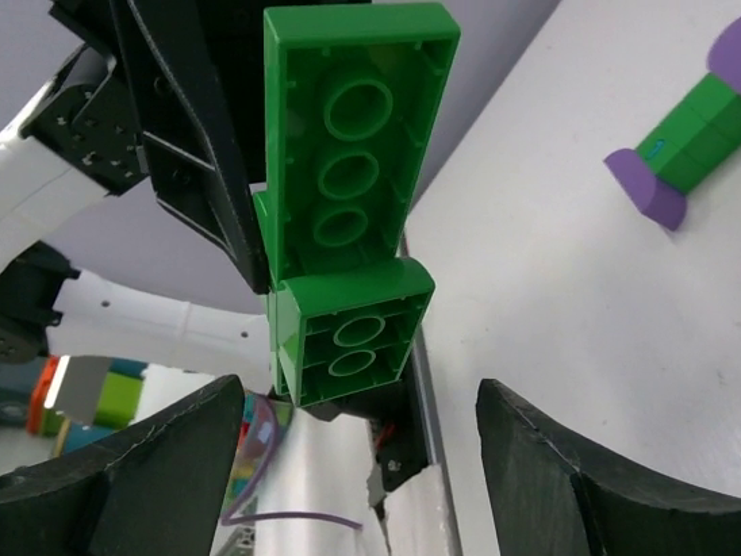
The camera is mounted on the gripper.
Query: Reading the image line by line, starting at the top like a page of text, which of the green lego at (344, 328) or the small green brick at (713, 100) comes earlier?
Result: The small green brick.
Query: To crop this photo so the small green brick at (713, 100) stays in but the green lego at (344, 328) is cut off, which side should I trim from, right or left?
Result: Left.
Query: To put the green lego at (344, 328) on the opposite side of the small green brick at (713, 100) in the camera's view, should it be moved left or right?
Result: Right.
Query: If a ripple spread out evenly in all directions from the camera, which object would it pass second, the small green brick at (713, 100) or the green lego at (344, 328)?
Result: The small green brick.
